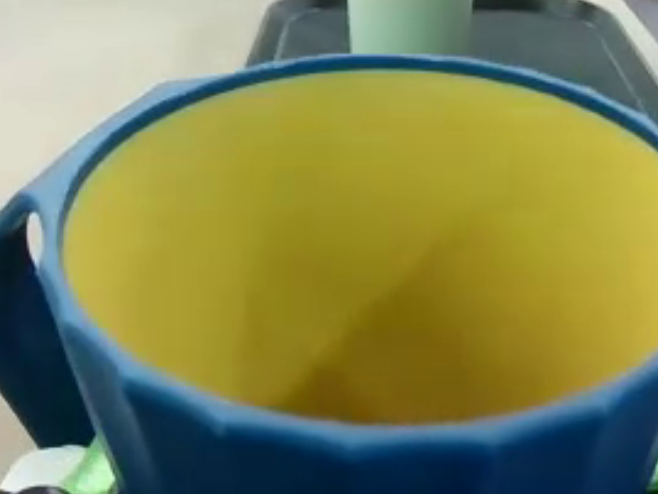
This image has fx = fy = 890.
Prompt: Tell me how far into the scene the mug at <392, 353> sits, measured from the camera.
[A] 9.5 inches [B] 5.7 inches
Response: B

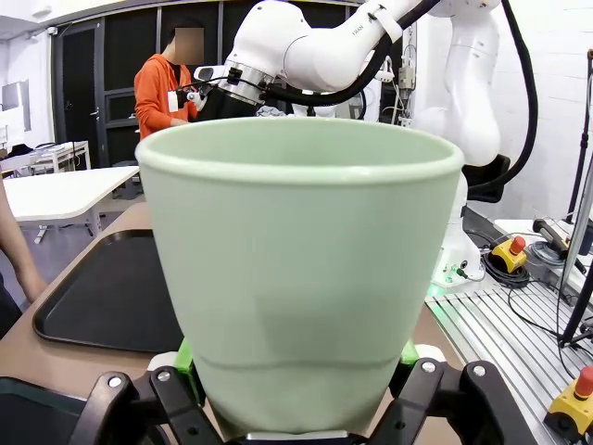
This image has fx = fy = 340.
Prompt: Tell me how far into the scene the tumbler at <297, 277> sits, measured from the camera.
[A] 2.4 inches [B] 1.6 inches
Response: A

